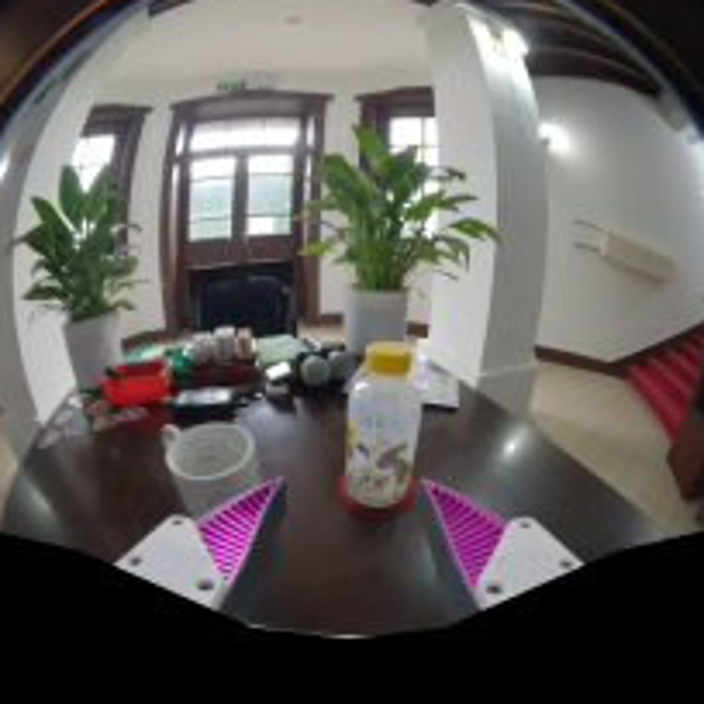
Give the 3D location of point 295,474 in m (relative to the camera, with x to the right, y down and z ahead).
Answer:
(-0.075, 0.161, 0.371)

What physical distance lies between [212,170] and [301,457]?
4217mm

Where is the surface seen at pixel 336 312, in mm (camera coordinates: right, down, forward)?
(-208, -538, 4052)

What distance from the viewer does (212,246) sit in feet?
11.64

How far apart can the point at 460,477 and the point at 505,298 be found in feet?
3.94

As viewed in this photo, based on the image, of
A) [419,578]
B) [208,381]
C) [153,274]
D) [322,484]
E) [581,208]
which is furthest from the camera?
[153,274]

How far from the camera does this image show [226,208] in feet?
11.29

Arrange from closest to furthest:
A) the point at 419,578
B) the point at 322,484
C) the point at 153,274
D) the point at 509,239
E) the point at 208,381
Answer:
the point at 419,578 → the point at 322,484 → the point at 208,381 → the point at 509,239 → the point at 153,274

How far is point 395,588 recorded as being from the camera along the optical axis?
214 mm

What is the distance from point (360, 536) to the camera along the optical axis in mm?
278

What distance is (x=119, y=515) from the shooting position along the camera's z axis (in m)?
0.24

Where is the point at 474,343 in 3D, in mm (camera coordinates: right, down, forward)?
(601, -47, 1400)

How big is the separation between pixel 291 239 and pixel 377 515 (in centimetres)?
404.5

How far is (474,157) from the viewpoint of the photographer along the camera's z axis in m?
1.16

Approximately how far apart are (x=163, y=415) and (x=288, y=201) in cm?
389.0

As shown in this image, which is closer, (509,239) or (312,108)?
(509,239)

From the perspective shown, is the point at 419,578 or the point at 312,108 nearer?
the point at 419,578

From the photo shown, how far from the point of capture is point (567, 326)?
275.7 cm

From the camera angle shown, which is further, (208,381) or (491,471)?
(208,381)

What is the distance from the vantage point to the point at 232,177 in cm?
332.1

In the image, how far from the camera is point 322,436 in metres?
0.46

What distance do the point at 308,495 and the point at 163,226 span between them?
3935mm

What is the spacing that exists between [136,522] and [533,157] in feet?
6.50
